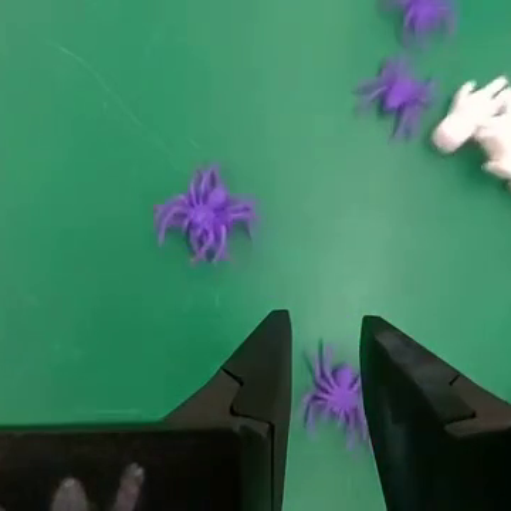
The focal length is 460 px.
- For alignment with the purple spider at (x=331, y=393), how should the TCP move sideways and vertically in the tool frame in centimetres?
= right by 0.7, then down by 4.0
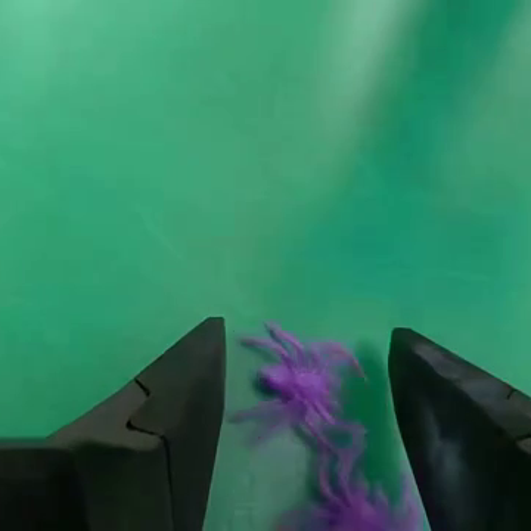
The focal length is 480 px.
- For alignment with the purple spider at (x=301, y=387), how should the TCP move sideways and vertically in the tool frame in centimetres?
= left by 0.0, then down by 1.3
